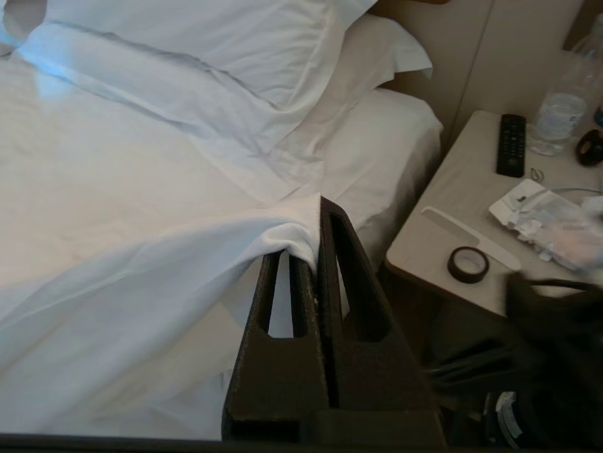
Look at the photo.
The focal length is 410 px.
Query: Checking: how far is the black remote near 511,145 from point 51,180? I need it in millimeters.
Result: 855
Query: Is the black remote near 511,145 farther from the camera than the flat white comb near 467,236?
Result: Yep
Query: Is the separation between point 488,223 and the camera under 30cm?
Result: Nope
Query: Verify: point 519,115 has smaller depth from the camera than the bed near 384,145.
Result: Nope
